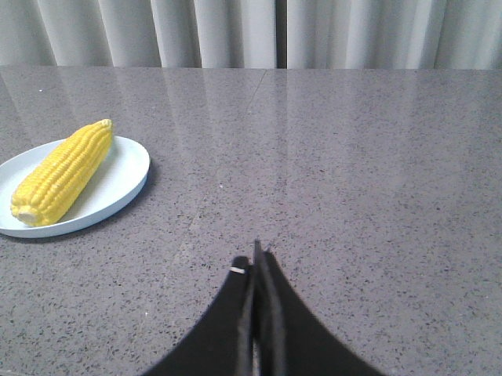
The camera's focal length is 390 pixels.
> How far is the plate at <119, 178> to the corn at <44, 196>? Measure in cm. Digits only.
9.6
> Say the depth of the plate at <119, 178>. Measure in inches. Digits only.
17.7
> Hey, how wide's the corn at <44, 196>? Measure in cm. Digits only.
4.9
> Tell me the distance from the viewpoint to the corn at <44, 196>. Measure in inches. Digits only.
14.3
